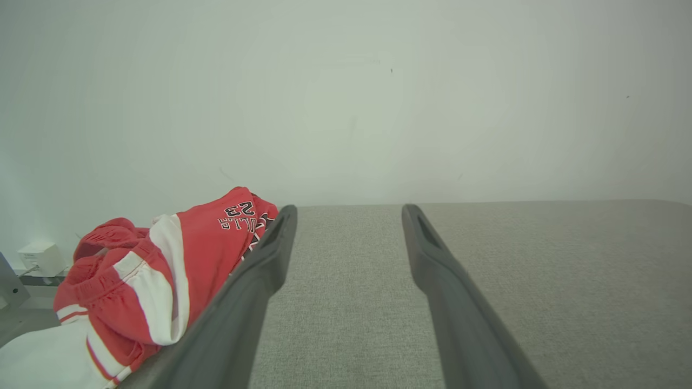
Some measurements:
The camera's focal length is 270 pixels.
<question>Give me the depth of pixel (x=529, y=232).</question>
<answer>The depth is 37.3 centimeters.</answer>
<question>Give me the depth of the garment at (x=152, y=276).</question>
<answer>The depth is 21.2 centimeters.</answer>
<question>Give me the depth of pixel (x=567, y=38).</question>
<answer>The depth is 53.3 centimeters.</answer>
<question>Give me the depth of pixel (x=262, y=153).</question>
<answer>The depth is 61.6 centimeters.</answer>
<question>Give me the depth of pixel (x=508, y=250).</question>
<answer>The depth is 33.2 centimeters.</answer>
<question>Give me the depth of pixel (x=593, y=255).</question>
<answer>The depth is 32.0 centimeters.</answer>
